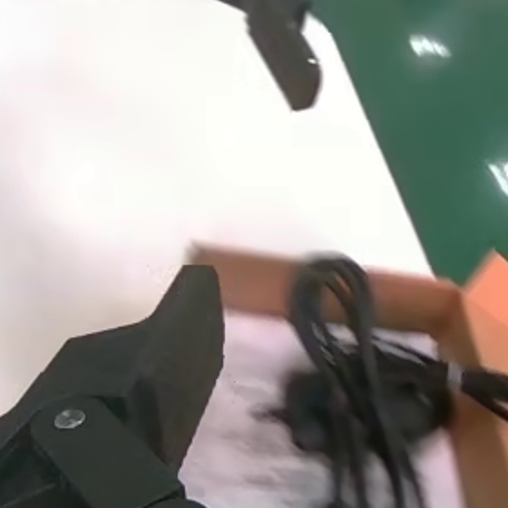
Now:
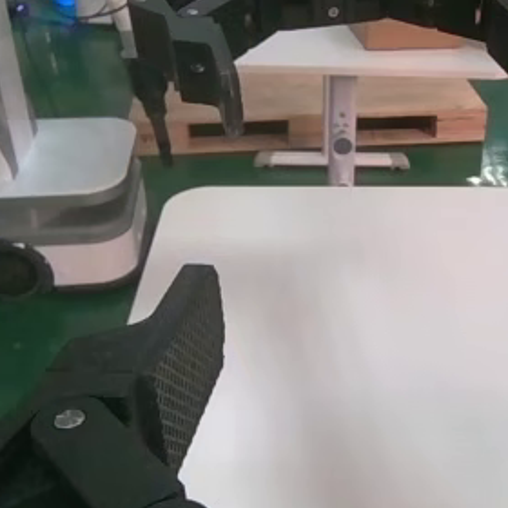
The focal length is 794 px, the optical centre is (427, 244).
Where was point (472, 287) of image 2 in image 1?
[58, 85]
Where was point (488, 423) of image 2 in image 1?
[21, 238]
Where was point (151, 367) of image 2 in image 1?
on the gripper
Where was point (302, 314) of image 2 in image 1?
out of view
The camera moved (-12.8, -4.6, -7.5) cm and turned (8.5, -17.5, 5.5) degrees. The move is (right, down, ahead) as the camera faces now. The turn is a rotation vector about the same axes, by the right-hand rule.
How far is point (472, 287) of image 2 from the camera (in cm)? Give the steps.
In image 1: (58, 85)
Lens distortion: small
Corrected for the turn = (58, 85) rotated by (-8.5, 17.5, -5.5) degrees = (320, 235)
Parallax in x = 320 - 472 = -152 px
Pixels from centre = 320 - 427 = -107 px
Depth = (focal length × move right - pixels from centre × move ahead) / parallax = (794 × (-12.8) - (-107) × (-7.5)) / (-152) = (-10163.2 - 802.5) / (-152) = -10965.7 / (-152) = 72.1 cm
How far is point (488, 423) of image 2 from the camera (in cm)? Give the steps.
In image 1: (21, 238)
Lens distortion: small
Corrected for the turn = (21, 238) rotated by (-8.5, 17.5, -5.5) degrees = (296, 377)
Parallax in x = 296 - 488 = -192 px
Pixels from centre = 296 - 427 = -131 px
Depth = (focal length × move right - pixels from centre × move ahead) / parallax = (794 × (-12.8) - (-131) × (-7.5)) / (-192) = (-10163.2 - 982.5) / (-192) = -11145.7 / (-192) = 58.1 cm
